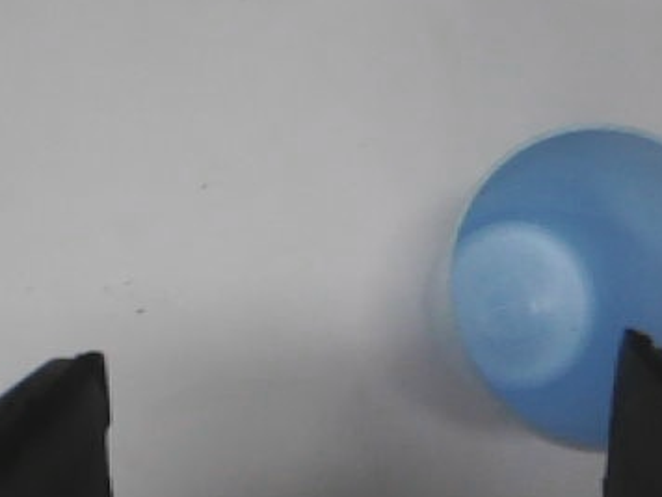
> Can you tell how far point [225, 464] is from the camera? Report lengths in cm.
27.8
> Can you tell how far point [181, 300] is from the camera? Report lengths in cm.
28.3
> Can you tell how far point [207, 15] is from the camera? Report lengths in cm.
29.6
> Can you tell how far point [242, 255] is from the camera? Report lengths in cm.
28.7
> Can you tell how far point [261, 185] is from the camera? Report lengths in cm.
29.0
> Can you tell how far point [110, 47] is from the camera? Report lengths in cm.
29.2
